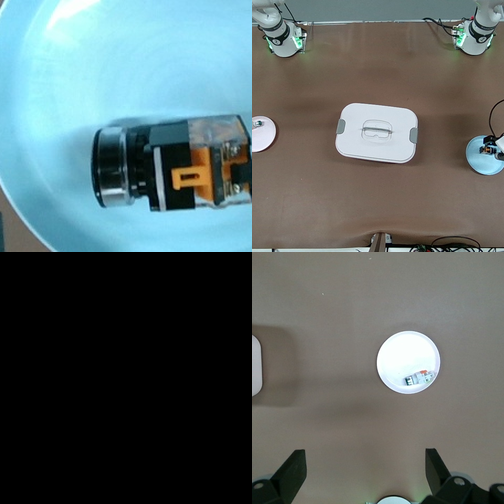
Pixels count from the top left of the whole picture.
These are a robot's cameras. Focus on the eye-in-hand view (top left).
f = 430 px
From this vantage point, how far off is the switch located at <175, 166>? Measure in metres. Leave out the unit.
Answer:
0.17
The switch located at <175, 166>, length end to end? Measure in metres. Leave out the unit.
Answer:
0.07
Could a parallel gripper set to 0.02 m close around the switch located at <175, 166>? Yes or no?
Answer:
no
